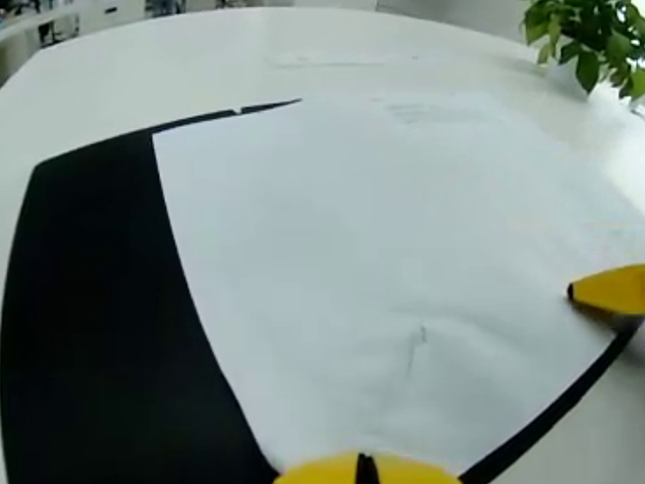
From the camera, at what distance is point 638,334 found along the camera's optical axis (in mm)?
167

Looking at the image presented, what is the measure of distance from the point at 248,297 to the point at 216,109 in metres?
0.216

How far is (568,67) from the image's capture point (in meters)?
0.642

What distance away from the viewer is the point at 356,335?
149 mm

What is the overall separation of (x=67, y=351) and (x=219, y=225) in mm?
103

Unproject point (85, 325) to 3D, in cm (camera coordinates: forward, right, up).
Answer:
(14.2, -11.1, -3.4)

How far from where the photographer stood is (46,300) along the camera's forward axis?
14.8 cm

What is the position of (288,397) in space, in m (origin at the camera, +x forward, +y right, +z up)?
(0.128, -0.014, -0.057)

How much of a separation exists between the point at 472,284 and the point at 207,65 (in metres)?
0.405

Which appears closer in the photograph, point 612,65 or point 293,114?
point 293,114

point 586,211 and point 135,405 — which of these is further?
point 586,211

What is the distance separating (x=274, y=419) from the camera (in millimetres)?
121

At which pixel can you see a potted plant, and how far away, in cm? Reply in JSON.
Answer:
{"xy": [595, 23], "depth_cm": 55.1}

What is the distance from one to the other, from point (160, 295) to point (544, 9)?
95.9cm

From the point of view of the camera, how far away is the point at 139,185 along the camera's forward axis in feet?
0.720

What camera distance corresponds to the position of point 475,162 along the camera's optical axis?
26.8 centimetres

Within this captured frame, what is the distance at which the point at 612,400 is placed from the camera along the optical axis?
0.436 ft

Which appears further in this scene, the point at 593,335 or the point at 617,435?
the point at 593,335
